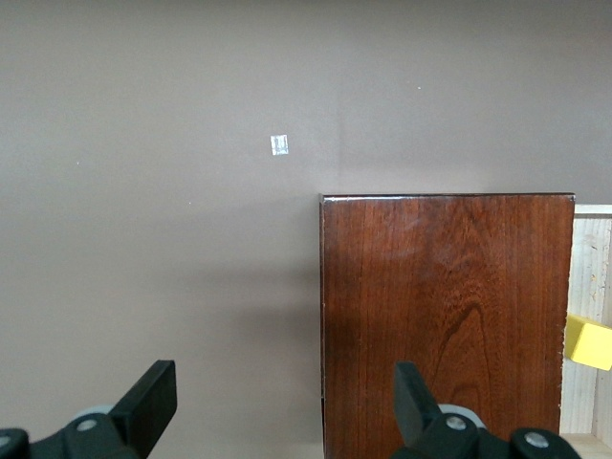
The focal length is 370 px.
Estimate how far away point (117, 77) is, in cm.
55.3
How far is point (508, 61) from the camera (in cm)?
55.6
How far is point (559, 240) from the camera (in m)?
0.377
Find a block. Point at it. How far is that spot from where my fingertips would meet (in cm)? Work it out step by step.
Where the fingertips would meet: pixel (285, 373), depth: about 16.4 cm
Block: pixel (590, 344), depth: about 43.2 cm
Forward = object depth - fingertip depth = 43.2 - 16.4 = 26.8 cm
Right of the fingertips: about 34.1 cm
Down from the fingertips: about 6.8 cm
Straight-line distance = sqrt(forward^2 + right^2 + down^2) = sqrt(26.8^2 + 34.1^2 + 6.8^2) = 43.9 cm
